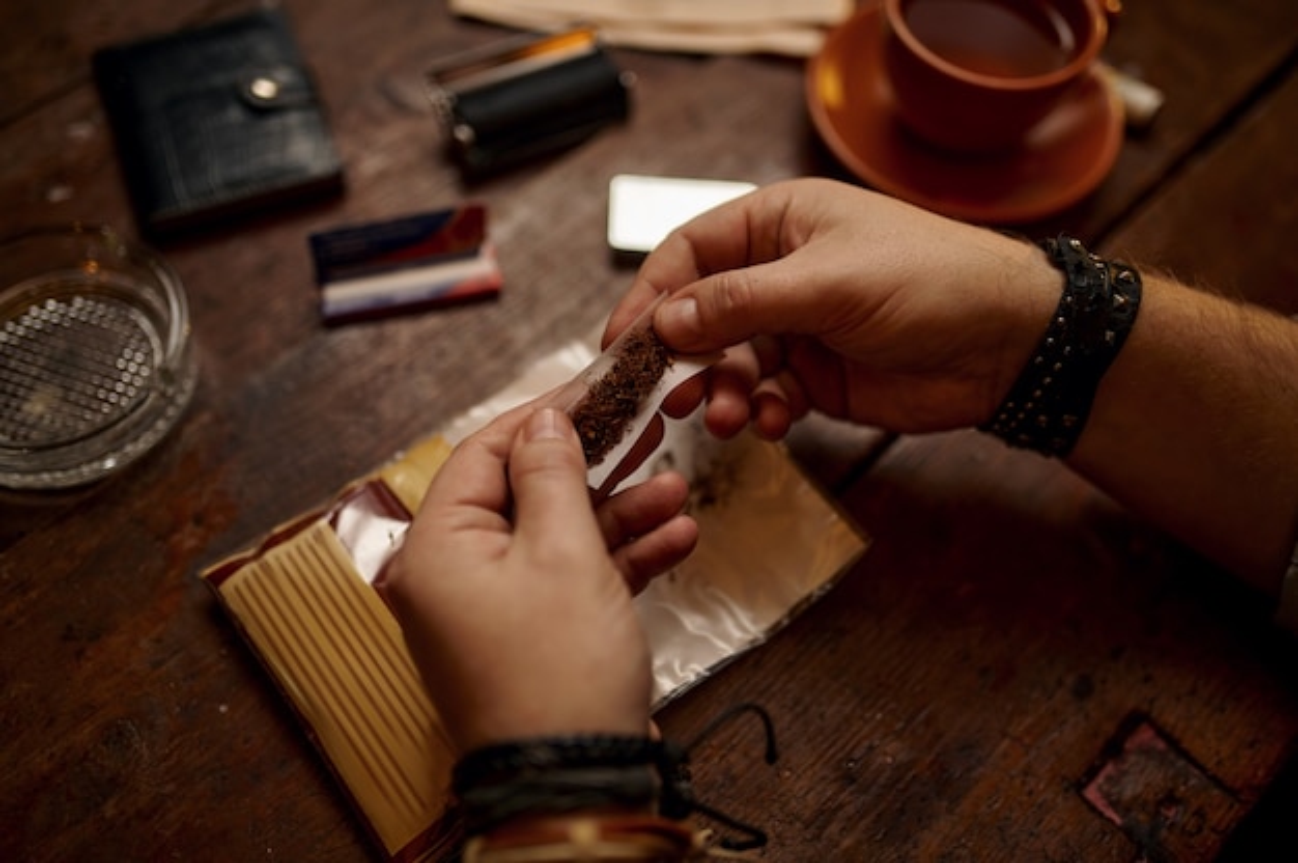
the booklet of rolling papers @ [405, 264] depth value: 51.9 centimetres
the pinch of tobacco depth value: 43.7 centimetres
the woven bracelet @ [589, 778] depth value: 34.6 centimetres
the black leather wallet depth value: 53.7 centimetres
the black beaded bracelet @ [1070, 351] depth value: 45.4 centimetres
pixel [788, 19] depth value: 58.7 centimetres
